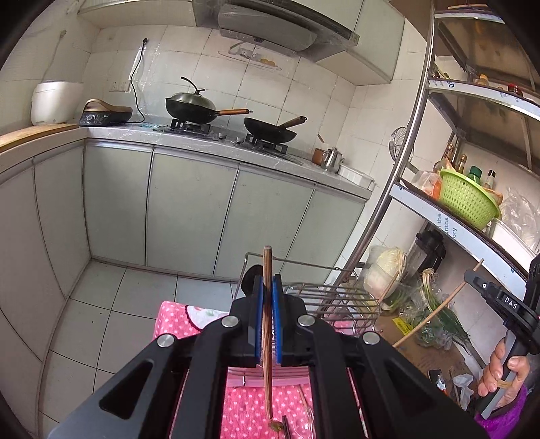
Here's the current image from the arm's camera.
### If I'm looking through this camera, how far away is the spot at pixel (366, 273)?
About 63.3 centimeters from the camera.

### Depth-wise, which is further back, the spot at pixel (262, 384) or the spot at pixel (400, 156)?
The spot at pixel (400, 156) lies farther out.

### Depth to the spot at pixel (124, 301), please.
I'd say 83.2 centimeters.

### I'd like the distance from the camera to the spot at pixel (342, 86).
It's 128.1 centimeters away.

